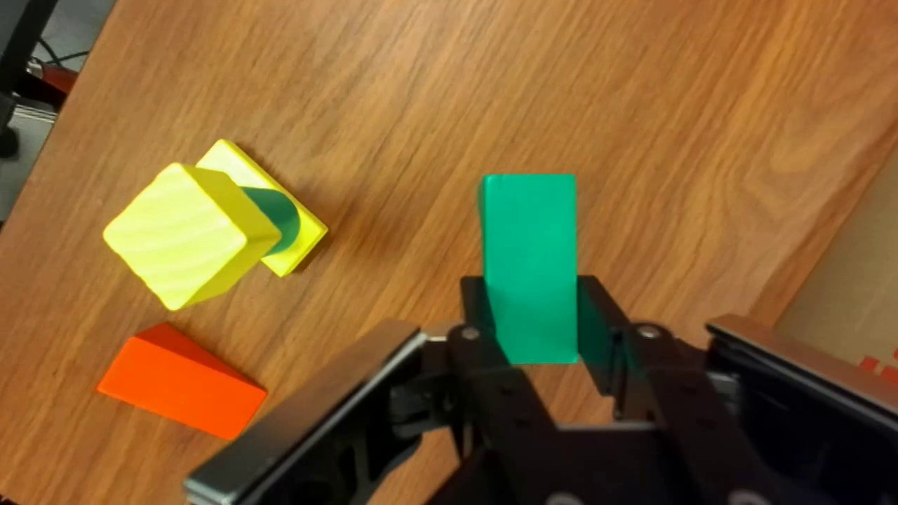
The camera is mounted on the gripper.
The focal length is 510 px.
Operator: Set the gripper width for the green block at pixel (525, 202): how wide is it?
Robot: Approx. 28 millimeters.
